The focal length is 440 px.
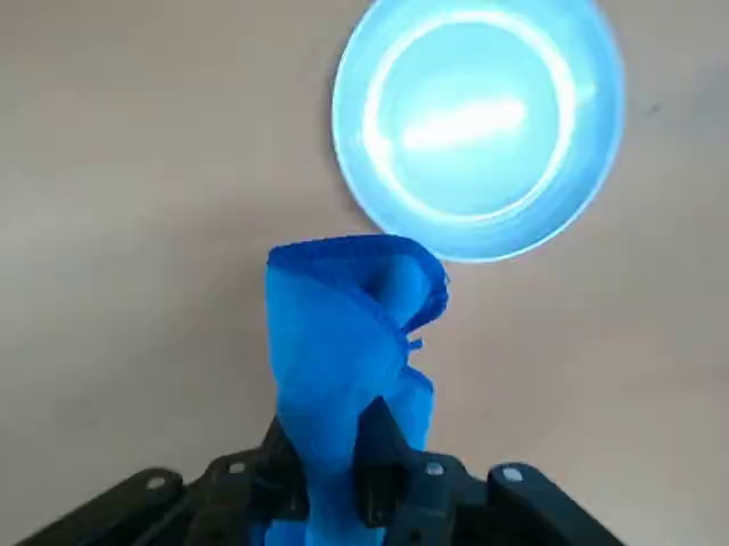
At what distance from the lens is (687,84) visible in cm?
32.3

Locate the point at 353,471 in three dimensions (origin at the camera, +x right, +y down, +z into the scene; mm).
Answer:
(-4, 50, 114)

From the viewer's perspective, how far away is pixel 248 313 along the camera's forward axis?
0.34 meters

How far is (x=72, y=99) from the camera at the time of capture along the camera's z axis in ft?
0.97

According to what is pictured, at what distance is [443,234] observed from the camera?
322 mm

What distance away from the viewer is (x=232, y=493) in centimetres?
9.1

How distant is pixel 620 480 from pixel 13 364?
51.3 centimetres

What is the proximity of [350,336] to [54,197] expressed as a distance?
0.957 ft

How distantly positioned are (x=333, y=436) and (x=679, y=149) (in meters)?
0.36

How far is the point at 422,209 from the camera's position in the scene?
32.0cm

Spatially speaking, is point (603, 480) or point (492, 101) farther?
point (603, 480)

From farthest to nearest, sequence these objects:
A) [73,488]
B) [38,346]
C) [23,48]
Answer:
[73,488] → [38,346] → [23,48]

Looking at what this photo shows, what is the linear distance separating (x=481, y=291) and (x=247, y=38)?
0.813ft

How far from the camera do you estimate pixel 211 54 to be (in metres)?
0.30

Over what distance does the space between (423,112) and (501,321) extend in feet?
0.56

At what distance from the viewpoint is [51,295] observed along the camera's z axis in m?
0.32

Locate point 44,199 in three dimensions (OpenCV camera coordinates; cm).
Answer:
(-22.8, -5.5, 30.9)

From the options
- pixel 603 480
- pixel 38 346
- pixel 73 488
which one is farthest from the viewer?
pixel 603 480

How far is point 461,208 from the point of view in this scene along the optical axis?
0.32 meters

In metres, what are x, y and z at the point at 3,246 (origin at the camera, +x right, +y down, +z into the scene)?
(-0.261, -0.023, 0.313)

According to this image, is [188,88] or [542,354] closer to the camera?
[188,88]

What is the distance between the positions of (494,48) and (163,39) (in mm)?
225

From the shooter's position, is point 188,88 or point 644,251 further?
point 644,251
